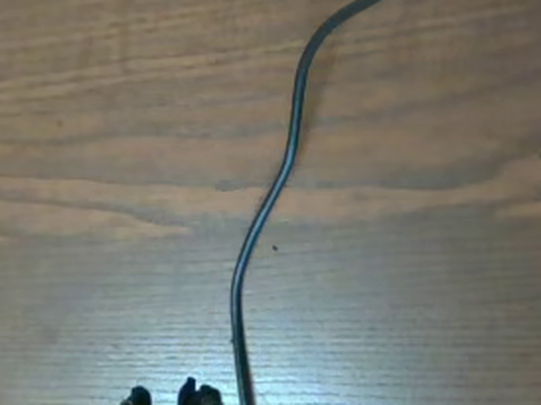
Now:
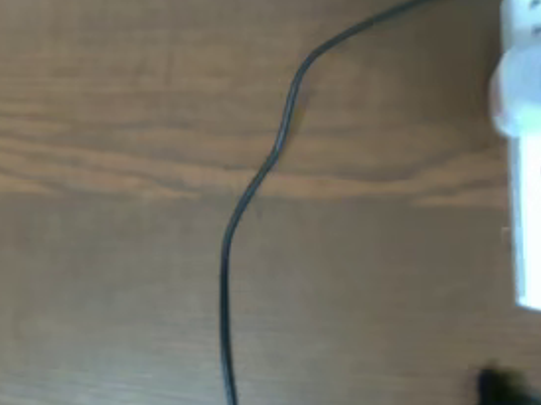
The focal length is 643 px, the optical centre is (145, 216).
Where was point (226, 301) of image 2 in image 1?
[245, 371]
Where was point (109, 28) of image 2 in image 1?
out of view
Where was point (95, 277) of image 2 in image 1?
[76, 347]
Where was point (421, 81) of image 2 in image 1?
[501, 21]
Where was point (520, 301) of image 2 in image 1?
out of view
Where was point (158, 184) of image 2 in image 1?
[136, 218]
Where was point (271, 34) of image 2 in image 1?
out of view
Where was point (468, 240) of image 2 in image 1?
out of view
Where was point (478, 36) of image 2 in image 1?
out of view
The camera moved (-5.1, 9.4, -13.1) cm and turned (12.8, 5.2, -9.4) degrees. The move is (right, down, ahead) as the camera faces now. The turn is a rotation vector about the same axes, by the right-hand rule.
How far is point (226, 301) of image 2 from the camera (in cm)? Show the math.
Match in image 1: (245, 371)
Lens distortion: small
With the camera's turn undone = (245, 371) rotated by (-12.8, -5.2, 9.4) degrees = (151, 543)
Shift in y = 543 − 301 = 242 px
Pixels from centre = 543 − 216 = 327 px
Depth = (focal length × move down − pixels from centre × move ahead) / shift = (643 × 9.4 − 327 × (-13.1)) / 242 = (6044.2 − (-4283.7)) / 242 = 10327.9 / 242 = 42.7 cm
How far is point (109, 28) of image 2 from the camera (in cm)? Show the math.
Match in image 1: out of view, so can't triangulate
Estimated depth ≈ 49.0 cm
